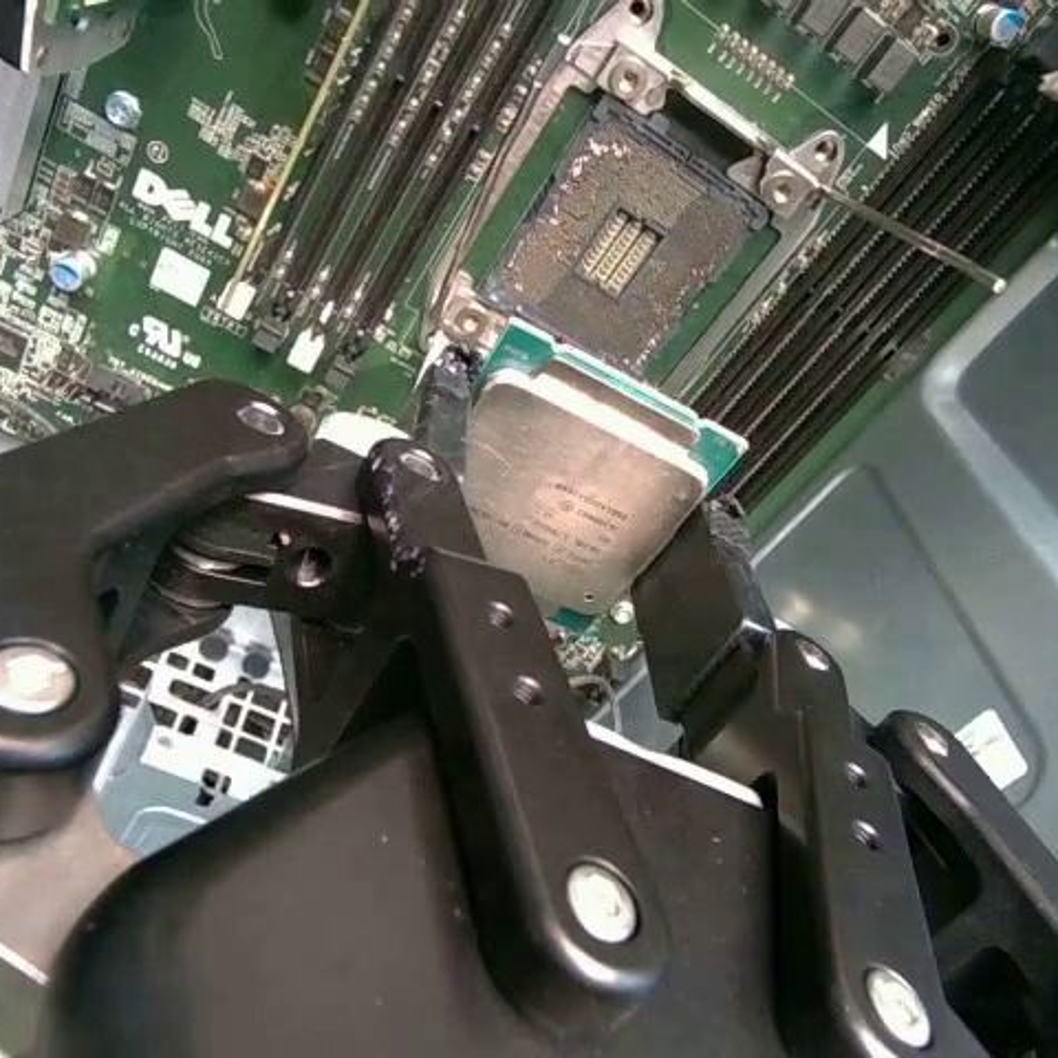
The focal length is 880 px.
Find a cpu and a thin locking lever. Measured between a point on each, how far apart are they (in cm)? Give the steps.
Cpu: at (585, 492), depth ≈ 14.7 cm
Thin locking lever: at (911, 241), depth ≈ 22.0 cm
Difference in the image plane ≈ 11.1 cm
Depth difference = 22.0 - 14.7 = 7.3 cm
Distance = √(difference in the image plane² + depth difference²) = √(11.1² + 7.3²) = 13.3 cm
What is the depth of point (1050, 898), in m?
0.09
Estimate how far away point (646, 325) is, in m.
0.23
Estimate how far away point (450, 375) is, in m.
0.14
